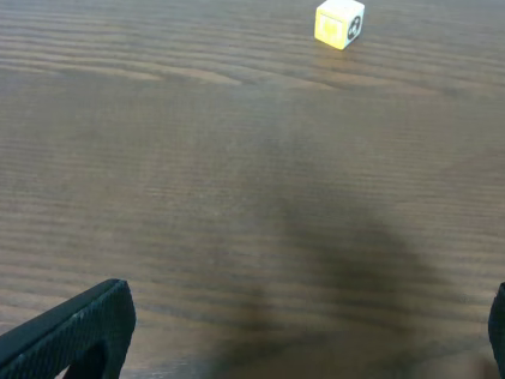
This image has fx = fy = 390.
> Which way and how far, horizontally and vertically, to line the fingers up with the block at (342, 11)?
Aligning the claw with the block at (342, 11) in the gripper's frame takes 0.028m right and 0.044m up.
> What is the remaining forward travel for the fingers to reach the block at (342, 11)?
Measured along the approach axis, the fingertips are short of the block at (342, 11) by 0.272m.
